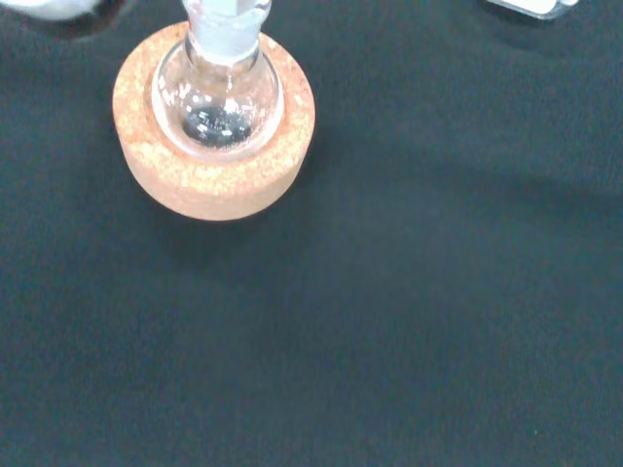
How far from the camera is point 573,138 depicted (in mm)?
297

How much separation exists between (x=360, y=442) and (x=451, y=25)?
20.7 cm

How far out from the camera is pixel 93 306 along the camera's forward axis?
232 mm

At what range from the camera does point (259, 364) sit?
0.776ft

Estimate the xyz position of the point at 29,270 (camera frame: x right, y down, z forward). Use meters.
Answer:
(-0.110, 0.014, 0.231)

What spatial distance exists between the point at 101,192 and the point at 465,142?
166 mm

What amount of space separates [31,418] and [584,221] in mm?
250

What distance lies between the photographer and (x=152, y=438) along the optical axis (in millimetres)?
222

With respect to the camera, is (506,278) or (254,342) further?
(506,278)

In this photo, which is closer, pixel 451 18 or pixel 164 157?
pixel 164 157

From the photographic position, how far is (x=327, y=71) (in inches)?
11.12

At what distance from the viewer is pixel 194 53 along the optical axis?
19.4 cm

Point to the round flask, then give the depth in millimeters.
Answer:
(219, 99), 214 millimeters

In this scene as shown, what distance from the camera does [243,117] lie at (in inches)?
8.75

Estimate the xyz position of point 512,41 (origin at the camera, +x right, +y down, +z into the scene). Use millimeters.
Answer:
(102, -100, 308)

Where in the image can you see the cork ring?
(209, 174)

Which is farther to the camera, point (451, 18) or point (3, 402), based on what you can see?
point (451, 18)

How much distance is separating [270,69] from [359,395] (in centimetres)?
13.3

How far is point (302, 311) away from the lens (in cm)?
24.6
